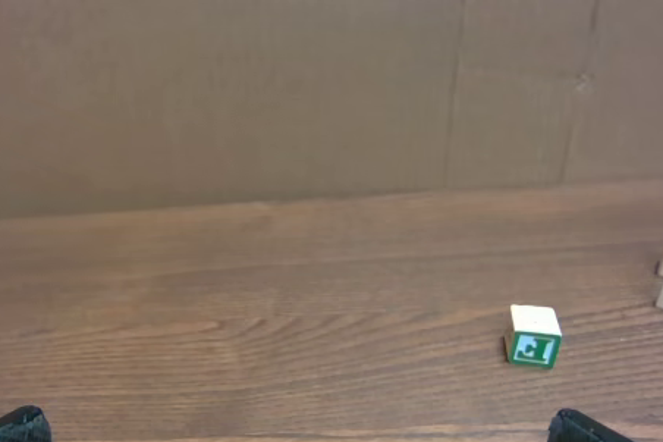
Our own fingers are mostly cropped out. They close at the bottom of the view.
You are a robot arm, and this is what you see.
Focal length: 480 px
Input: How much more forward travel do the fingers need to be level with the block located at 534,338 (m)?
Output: 0.196m from the fingertips.
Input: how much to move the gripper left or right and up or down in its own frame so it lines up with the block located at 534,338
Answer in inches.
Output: It's 6.4in right and 4.5in down.
